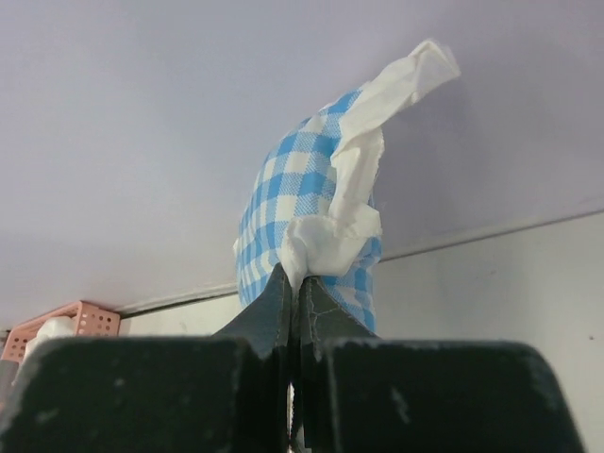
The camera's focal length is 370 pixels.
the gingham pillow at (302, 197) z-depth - 134 mm.
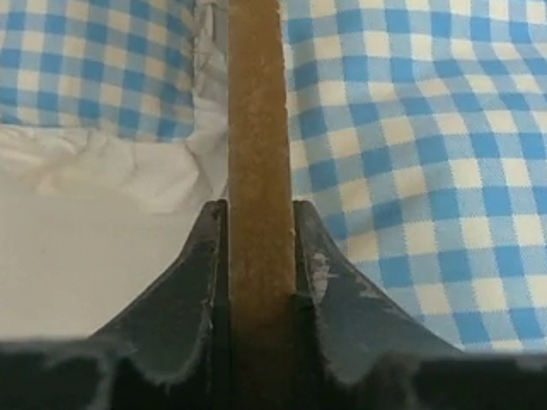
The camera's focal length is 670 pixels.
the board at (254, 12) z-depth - 113 mm.
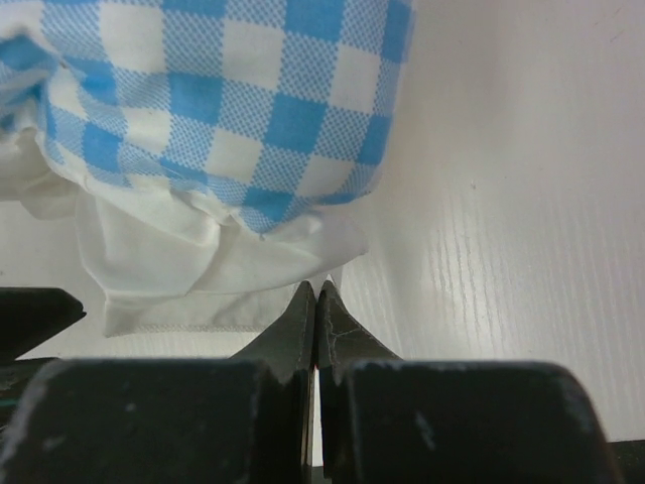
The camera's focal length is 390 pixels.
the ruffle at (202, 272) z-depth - 111 mm.
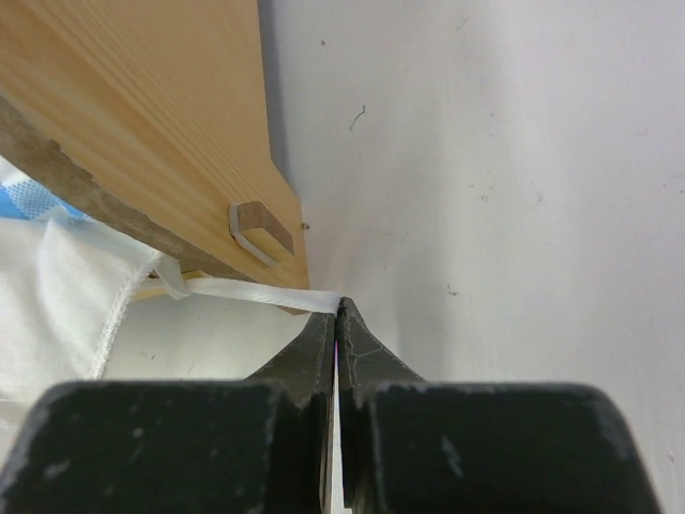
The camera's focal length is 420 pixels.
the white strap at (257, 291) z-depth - 126 mm.
